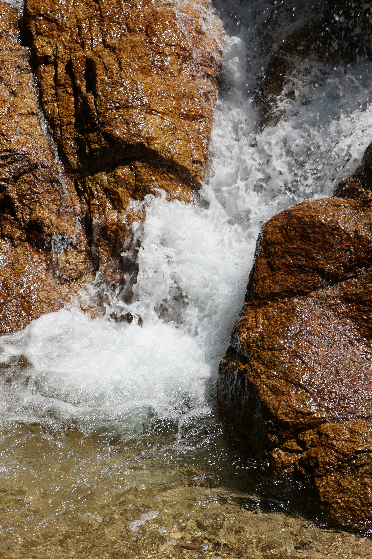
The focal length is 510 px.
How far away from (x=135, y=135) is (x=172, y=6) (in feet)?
5.88

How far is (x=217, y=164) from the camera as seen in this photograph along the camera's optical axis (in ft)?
16.4

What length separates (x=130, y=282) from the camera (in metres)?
4.46

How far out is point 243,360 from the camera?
3.10 meters

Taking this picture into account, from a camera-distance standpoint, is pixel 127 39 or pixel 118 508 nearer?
pixel 118 508

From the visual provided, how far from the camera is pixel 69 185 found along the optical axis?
186 inches

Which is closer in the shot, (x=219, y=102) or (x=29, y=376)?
(x=29, y=376)

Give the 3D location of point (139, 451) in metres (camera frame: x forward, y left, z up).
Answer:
(3.05, 0.27, -1.02)

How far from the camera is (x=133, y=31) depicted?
4.87 m

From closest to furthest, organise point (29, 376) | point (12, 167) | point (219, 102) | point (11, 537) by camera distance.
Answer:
point (11, 537) → point (29, 376) → point (12, 167) → point (219, 102)

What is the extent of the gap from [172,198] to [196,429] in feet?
7.09

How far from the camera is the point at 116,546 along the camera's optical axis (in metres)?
2.31

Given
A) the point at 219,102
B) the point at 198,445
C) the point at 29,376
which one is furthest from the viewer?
the point at 219,102

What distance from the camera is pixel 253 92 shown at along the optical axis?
18.1ft

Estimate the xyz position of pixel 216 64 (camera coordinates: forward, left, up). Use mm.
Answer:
(5435, -321, 2267)

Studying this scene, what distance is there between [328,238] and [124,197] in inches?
80.5

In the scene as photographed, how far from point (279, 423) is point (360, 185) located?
1750mm

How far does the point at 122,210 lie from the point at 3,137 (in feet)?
3.97

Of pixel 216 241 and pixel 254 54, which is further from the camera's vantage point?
pixel 254 54

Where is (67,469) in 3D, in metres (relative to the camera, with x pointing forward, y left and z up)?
(2.88, 0.66, -1.06)

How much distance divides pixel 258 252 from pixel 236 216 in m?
1.41

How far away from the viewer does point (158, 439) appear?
318cm

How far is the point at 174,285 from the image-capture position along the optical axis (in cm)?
434
